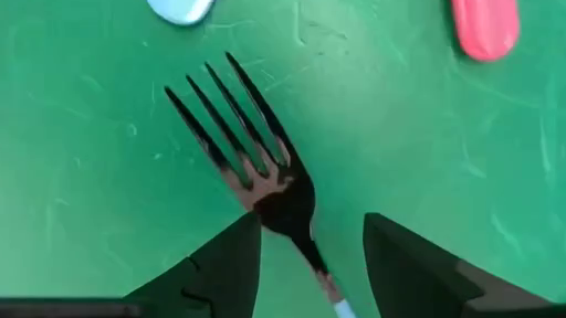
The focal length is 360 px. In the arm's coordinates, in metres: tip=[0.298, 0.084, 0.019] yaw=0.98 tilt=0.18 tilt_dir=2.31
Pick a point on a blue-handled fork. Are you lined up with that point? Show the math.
Blue-handled fork: pixel (280, 192)
Where the gripper would land: (307, 211)
Gap right in the image ~ -0.009 m
Gap up in the image ~ 0.007 m
Image right, in the arm's axes = (cos(yaw), sin(yaw)) = (cos(0.98), sin(0.98)) = (0.557, 0.830)
Image up, in the arm's axes = (-sin(yaw), cos(yaw)) = (-0.830, 0.557)
Move = gap right * image right + gap up * image up = -0.009 * (0.557, 0.830) + 0.007 * (-0.830, 0.557) = (-0.011, -0.004) m
Target = tip + move = (0.298, 0.084) + (-0.011, -0.004) = (0.287, 0.080) m
Distance to move = sqrt((-0.011)**2 + (-0.004)**2) = 0.012 m
Lined up (within 0.02 m)? 0.012 < 0.02, so yes
